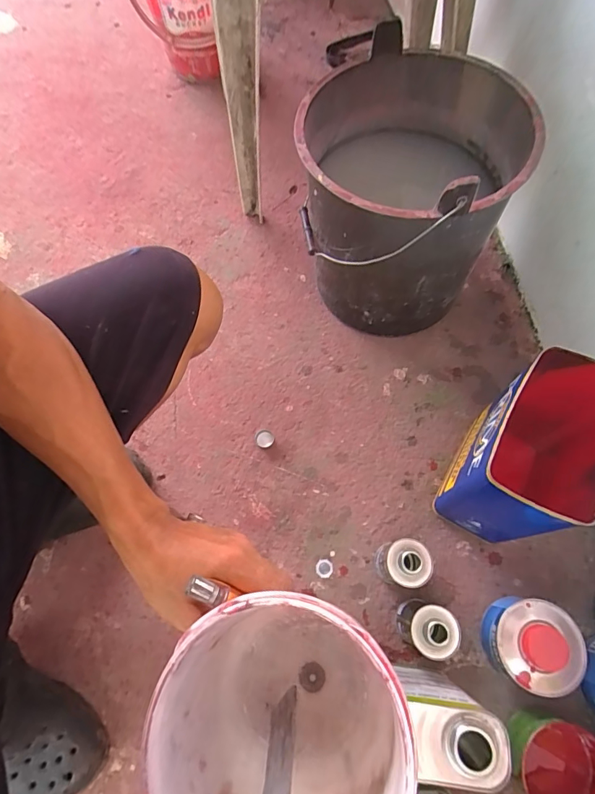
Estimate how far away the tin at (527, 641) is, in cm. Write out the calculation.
Opposite edges: (482, 646), (586, 646)
True size: about 12.9 cm
Size in the image = 586 - 482 = 104 px
Focal length: about 430 px
Distance from the camera = focal length * true size / size in the image = 430 * 12.9 / 104 = 53.3 cm
